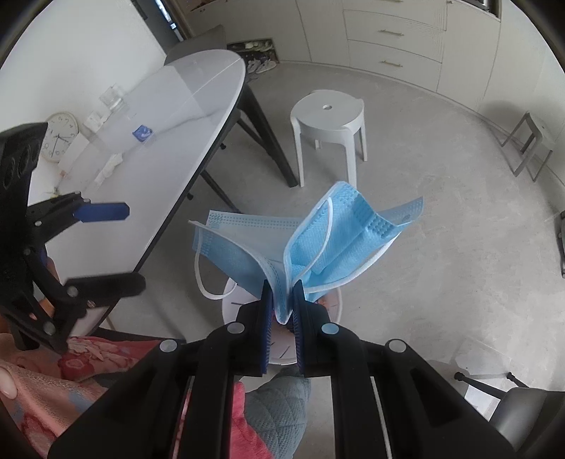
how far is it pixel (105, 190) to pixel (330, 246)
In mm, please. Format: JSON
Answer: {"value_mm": 529}
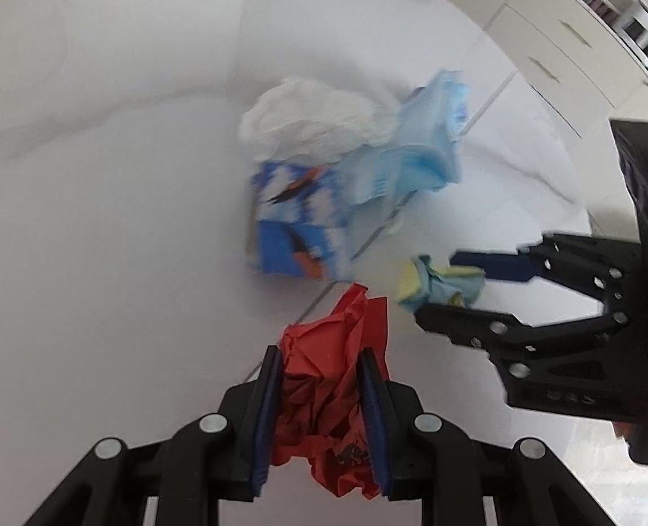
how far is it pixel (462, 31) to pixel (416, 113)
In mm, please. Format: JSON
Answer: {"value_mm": 393}
